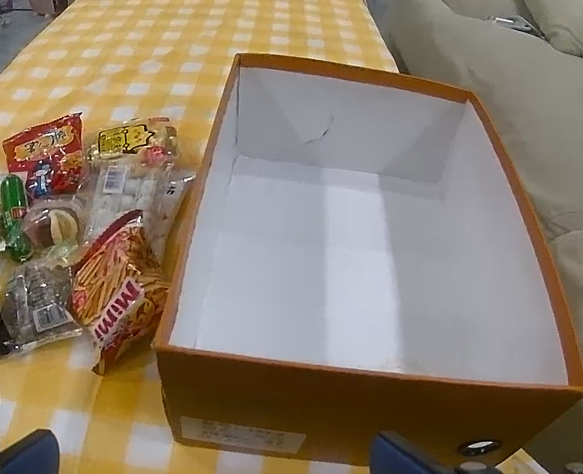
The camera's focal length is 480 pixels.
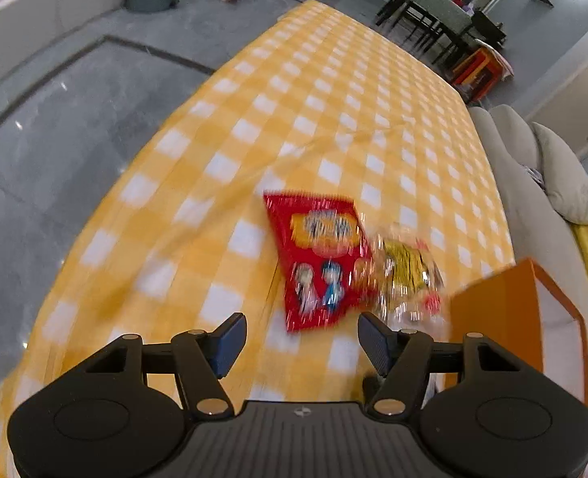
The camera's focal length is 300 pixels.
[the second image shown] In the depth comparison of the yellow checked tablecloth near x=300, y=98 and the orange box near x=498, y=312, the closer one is the orange box.
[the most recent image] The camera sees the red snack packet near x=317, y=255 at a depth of 0.237 m.
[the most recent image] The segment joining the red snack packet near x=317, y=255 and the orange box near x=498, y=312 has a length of 0.191 m.
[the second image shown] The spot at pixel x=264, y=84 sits 0.359 m from the camera.
